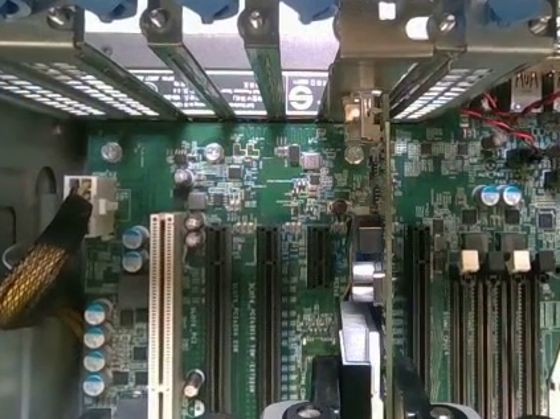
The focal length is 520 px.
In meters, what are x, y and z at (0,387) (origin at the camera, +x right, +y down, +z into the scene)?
(-0.089, 0.057, 0.177)

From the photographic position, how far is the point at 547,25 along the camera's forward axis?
105mm

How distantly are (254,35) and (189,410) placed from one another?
0.165 meters

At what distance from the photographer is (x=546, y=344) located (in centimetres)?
21.7

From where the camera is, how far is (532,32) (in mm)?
106

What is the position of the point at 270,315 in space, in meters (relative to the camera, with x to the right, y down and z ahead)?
(-0.003, 0.043, 0.219)

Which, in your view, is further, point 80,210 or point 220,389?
point 220,389

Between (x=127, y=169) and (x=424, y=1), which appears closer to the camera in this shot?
(x=424, y=1)

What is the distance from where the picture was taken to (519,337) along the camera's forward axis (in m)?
0.215

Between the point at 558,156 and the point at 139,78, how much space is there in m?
0.172

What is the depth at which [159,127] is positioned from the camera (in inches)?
8.67

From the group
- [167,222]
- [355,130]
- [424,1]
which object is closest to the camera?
[424,1]

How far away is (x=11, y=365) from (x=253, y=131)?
0.120 meters

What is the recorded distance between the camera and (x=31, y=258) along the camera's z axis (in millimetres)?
154

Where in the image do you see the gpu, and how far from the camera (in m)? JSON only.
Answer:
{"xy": [371, 325], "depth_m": 0.144}

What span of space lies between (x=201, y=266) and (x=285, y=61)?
11.4 cm

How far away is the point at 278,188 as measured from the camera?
0.219 meters

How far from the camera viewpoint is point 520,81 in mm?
199
